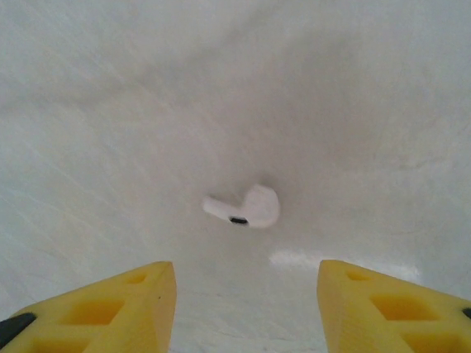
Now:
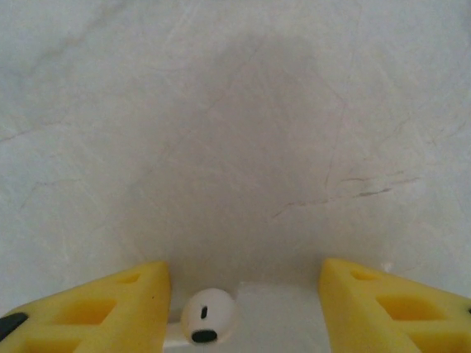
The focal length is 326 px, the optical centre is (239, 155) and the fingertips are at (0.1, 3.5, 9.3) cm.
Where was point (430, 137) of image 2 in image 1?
[457, 130]
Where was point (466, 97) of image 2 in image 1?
out of view
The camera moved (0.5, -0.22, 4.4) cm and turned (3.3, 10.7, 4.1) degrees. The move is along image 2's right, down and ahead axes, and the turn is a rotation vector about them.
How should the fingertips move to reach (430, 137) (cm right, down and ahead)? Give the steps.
Match in image 1: (457, 130)
Lens distortion: small
Corrected for the turn = (457, 130) rotated by (-3.3, -10.7, -4.1) degrees = (376, 138)
Parallax in x = 376 − 430 = -54 px
Pixels from centre = 376 − 239 = 137 px
Depth = (focal length × move right − pixels from centre × move ahead) ÷ parallax = (326 × 0.5 − 137 × 4.4) ÷ (-54) = (163 − 602.8) ÷ (-54) = -439.8 ÷ (-54) = 8.1 cm
Right of the camera = (x − centre x) × depth ÷ focal length = (430 − 239) × 8.1 ÷ 326 = 4.7 cm
Down from the camera = (y − centre y) × depth ÷ focal length = (137 − 155) × 8.1 ÷ 326 = -0.4 cm
Offset = (right, down, depth) − fingertips = (4.7, -0.4, 8.1) − (0.1, 3.5, 9.3) = (4.6, -3.9, -1.2) cm
Between the fingers? no
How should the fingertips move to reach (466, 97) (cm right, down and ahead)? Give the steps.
Match in image 1: out of view, so can't triangulate
Depth ≈ 8.0 cm
Right of the camera = (x − centre x) × depth ÷ focal length = (466 − 239) × 8.0 ÷ 326 = 5.6 cm
Down from the camera = (y − centre y) × depth ÷ focal length = (97 − 155) × 8.0 ÷ 326 = -1.4 cm
Offset = (right, down, depth) − fingertips = (5.6, -1.4, 8.0) − (0.1, 3.5, 9.3) = (5.5, -4.9, -1.3) cm
Between the fingers? no
